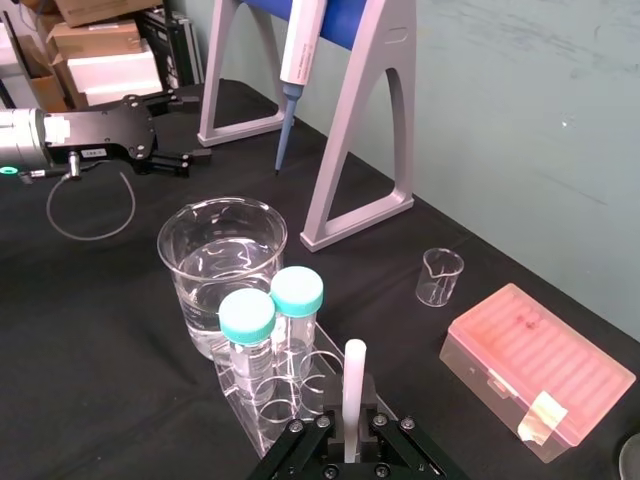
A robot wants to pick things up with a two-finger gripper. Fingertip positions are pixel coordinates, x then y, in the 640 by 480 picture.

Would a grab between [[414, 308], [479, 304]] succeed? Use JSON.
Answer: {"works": false, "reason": "slips"}

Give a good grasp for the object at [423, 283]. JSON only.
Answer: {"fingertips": [[408, 272], [465, 292]]}

